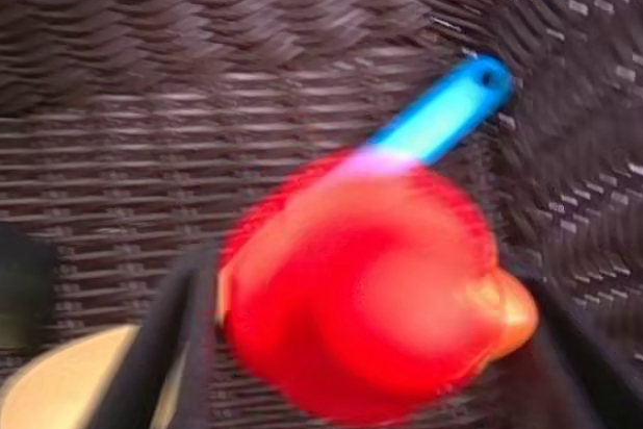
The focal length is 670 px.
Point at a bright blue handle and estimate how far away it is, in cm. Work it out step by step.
Position in the image: (440, 114)
Endpoints: (422, 94), (460, 139)
Size in the image = √((460 - 422)² + (139 - 94)²) = 59 px
Real size ≈ 1.7 cm
Depth = focal length × real size / size in the image = 670 × 1.7 / 59 = 19.3 cm
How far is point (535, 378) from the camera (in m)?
0.106
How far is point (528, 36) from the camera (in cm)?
18.3
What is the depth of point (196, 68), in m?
0.209
